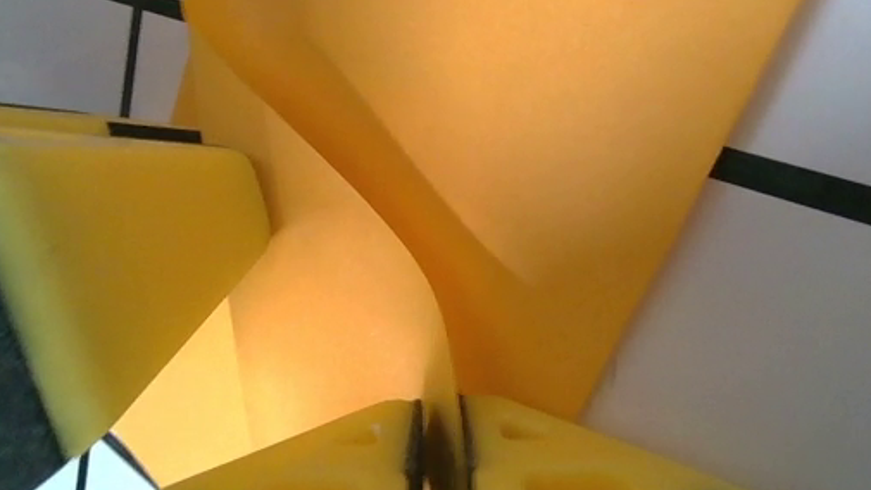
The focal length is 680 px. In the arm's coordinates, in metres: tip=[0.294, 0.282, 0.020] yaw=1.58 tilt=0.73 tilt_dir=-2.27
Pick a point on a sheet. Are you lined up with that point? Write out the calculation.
Sheet: at (566, 19)
Where the gripper would land if lowered straight down: (440, 433)
Gap right in the image ≈ 0.017 m
Gap up in the image ≈ 0.055 m
Image right, in the arm's axes = (cos(yaw), sin(yaw)) = (cos(1.58), sin(1.58)) = (-0.009, 1.000)
Image up, in the arm's axes = (-sin(yaw), cos(yaw)) = (-1.000, -0.009)
Move = gap right × image right + gap up × image up = 0.017 × (-0.009, 1.000) + 0.055 × (-1.000, -0.009) = (-0.055, 0.017) m
Goal = tip + move = (0.294, 0.282) + (-0.055, 0.017) = (0.239, 0.299) m
Distance to move = √((-0.055)² + 0.017²) = 0.058 m
Lined up (within 0.02 m)? 0.058 ≥ 0.02, so no
